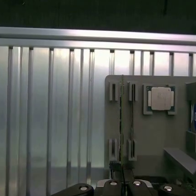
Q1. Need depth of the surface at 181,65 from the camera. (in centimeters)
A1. 34.8cm.

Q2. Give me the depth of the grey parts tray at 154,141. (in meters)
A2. 0.340m.

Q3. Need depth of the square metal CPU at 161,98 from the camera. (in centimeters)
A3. 32.8cm.

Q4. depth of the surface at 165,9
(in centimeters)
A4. 119.7cm.

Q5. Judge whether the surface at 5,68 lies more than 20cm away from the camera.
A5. Yep.

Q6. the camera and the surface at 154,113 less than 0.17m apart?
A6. Nope.

